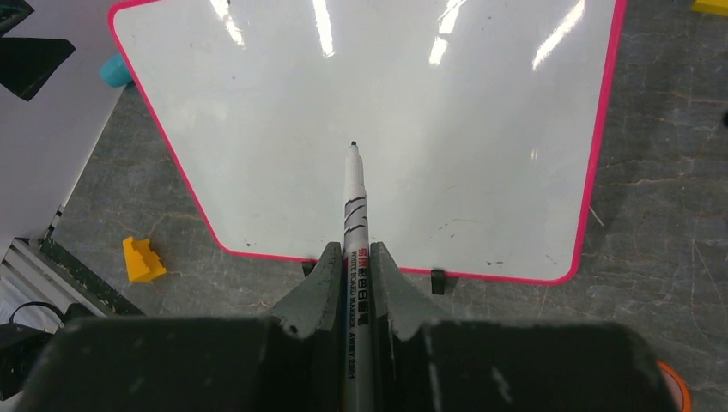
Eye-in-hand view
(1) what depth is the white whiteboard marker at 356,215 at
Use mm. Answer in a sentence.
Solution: The range from the camera to the white whiteboard marker at 356,215 is 145 millimetres.
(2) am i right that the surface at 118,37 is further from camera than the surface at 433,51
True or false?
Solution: true
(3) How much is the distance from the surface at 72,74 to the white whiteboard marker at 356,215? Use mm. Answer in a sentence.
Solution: The white whiteboard marker at 356,215 lies at a distance from the surface at 72,74 of about 745 millimetres.
